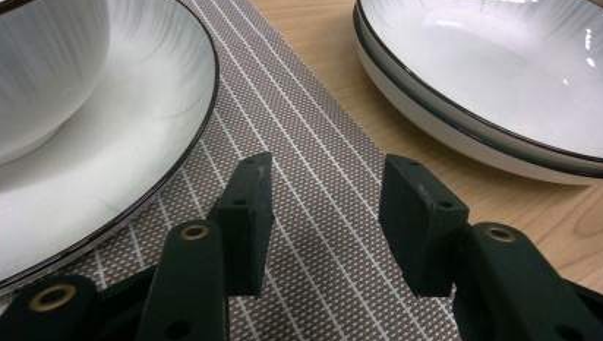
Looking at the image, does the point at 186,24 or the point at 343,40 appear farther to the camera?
the point at 343,40

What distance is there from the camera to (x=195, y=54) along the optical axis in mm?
145

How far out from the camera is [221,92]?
168 millimetres

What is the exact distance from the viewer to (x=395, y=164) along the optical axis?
87mm

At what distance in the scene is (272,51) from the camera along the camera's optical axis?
7.70 inches

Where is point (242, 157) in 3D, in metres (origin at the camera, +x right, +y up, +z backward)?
(-0.027, 0.006, -0.145)

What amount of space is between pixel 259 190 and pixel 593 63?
238 millimetres

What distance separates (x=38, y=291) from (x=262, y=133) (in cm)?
11.1

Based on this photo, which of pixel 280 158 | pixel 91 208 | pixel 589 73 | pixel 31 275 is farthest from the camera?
pixel 589 73

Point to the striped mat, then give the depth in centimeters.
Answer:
[311, 141], 15.6 centimeters

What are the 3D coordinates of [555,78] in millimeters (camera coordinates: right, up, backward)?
(164, 59, -204)

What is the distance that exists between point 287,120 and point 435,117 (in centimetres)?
7.0

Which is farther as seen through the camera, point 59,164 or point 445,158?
point 445,158

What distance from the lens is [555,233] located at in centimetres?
14.3

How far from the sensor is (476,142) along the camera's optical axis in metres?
0.125

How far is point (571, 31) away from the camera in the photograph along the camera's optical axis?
21.1 cm

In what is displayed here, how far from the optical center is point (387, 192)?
9.2 cm

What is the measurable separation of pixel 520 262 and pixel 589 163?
0.292 feet
